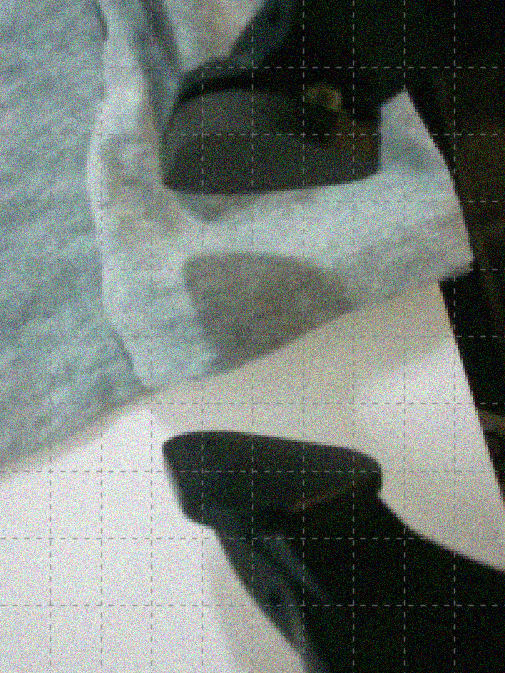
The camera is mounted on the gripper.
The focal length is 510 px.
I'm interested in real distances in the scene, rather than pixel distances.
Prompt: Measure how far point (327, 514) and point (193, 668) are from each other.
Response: It's about 11.7cm.

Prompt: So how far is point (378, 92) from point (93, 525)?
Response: 13.7cm or so.

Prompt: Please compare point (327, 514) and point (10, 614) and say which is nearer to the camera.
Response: Pretty sure it's point (327, 514).

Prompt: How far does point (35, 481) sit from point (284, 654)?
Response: The distance is about 10.4cm.

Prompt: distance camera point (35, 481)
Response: About 14.6cm from the camera.

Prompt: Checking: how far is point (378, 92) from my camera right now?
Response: 8.4cm or so.

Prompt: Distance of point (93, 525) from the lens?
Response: I'd estimate 15.2cm.

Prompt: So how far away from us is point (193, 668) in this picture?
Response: Somewhere near 16.8cm.

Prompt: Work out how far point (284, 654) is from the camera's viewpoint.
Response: 18.0cm, roughly.

